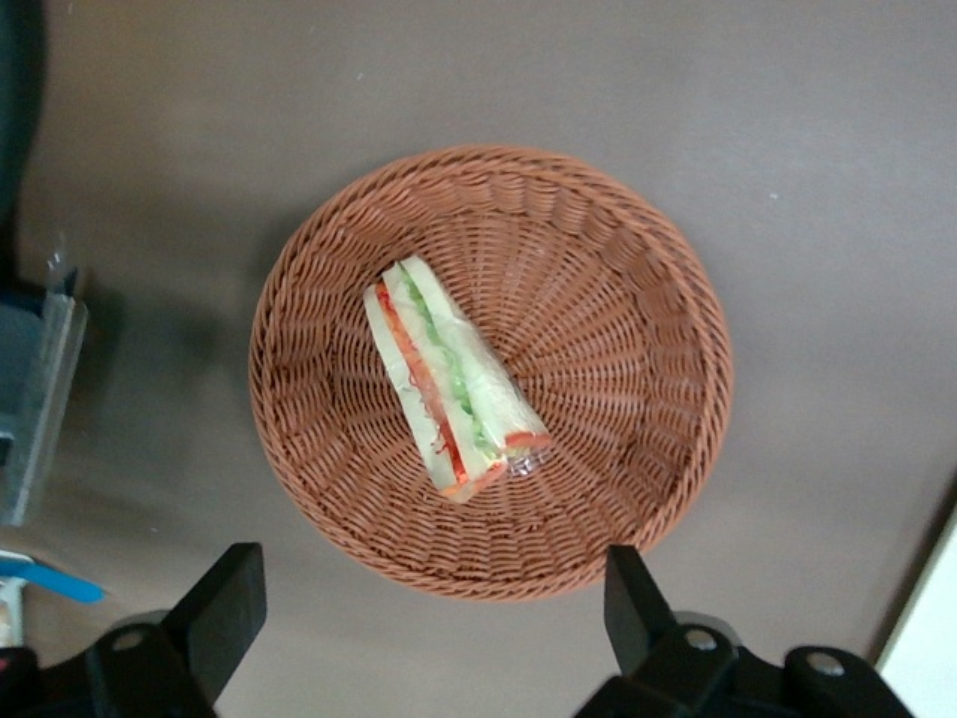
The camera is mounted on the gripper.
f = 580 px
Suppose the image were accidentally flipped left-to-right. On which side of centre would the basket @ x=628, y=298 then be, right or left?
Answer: Left
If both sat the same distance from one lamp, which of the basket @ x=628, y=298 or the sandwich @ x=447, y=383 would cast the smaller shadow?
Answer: The sandwich
